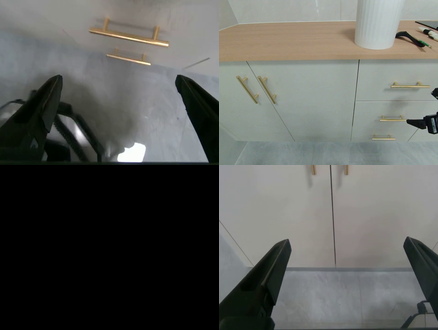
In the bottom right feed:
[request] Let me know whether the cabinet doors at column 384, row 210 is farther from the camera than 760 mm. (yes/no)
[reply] no
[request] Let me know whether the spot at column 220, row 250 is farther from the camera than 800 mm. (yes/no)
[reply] no
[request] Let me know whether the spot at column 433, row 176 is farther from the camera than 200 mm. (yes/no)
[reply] yes
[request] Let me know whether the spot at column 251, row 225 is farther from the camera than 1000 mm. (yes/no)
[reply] no
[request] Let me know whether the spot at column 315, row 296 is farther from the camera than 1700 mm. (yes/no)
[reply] no
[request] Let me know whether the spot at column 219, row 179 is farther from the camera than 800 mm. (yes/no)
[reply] no
